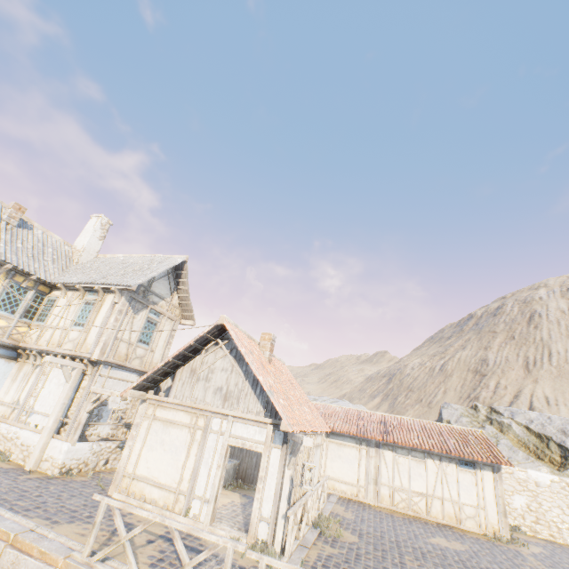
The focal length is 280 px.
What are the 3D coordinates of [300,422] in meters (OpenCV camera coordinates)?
(0.49, 4.37, 8.99)

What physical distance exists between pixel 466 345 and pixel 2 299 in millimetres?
75404

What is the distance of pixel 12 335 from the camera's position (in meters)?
12.5

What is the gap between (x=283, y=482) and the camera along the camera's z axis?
7926 millimetres

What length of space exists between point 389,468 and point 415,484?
1320 mm

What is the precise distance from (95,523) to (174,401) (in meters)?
4.29

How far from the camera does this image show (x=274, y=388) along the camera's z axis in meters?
9.12

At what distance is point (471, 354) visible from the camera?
5856 centimetres

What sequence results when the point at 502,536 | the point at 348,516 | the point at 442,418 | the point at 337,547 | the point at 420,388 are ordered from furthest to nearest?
the point at 420,388 → the point at 442,418 → the point at 502,536 → the point at 348,516 → the point at 337,547

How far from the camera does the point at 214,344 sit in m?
10.5

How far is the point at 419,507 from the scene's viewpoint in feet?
45.7

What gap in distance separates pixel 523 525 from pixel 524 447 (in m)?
6.79

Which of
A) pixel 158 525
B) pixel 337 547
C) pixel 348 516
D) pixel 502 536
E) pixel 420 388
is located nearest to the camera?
pixel 158 525

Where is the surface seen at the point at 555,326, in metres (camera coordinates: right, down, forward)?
(50.85, 7.93, 53.44)

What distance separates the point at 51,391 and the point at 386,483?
16.3 m

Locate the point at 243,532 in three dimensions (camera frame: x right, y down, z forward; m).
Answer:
(-1.16, 6.98, 7.99)

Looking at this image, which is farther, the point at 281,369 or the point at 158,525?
the point at 281,369

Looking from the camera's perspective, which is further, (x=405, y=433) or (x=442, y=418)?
(x=442, y=418)

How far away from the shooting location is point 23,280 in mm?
12750

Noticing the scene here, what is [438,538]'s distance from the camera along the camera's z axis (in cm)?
1130

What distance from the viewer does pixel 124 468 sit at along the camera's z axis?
944 centimetres

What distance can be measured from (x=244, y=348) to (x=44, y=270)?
36.6ft

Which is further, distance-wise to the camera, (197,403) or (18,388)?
(18,388)
